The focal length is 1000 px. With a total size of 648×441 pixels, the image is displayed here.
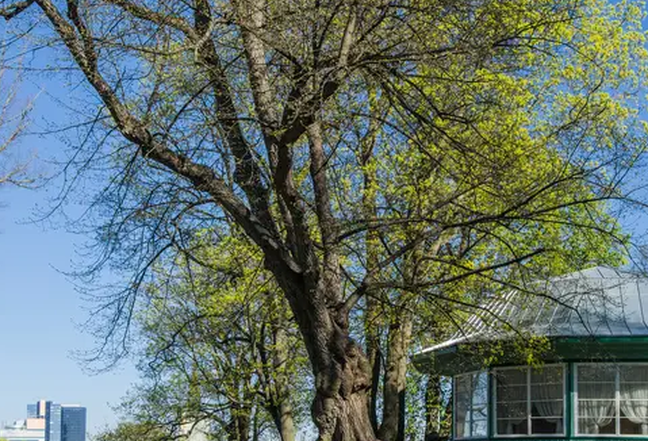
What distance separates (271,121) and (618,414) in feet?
40.6

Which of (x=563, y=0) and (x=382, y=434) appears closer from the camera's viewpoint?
(x=563, y=0)

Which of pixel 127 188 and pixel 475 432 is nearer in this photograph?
pixel 127 188

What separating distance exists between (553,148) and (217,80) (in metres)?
9.95

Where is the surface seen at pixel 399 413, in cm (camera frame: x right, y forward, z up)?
(184, 2424, -468)

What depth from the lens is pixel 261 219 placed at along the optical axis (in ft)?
49.4

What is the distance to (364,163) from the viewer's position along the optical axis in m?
21.4

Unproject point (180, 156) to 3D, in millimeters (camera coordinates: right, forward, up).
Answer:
(-2007, 13954, 899)

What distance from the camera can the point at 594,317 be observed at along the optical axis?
2217 centimetres

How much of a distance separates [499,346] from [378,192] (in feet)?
13.3

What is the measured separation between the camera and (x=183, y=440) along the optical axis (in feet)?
99.3

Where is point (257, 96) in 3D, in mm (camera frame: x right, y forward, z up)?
(-897, 13515, 1674)

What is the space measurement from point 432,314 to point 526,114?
528 cm

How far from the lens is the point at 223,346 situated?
28.2 meters

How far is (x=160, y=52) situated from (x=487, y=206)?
9138mm

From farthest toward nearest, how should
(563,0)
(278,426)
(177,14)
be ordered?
(278,426)
(563,0)
(177,14)

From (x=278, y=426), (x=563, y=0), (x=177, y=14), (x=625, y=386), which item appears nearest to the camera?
(x=177, y=14)

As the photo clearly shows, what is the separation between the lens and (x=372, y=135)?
18898mm

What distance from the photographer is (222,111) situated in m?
13.7

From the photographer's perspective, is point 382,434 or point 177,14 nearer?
point 177,14

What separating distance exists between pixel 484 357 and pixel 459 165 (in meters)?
7.60

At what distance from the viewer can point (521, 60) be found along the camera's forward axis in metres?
16.4

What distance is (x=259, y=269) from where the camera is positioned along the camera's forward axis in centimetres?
1808
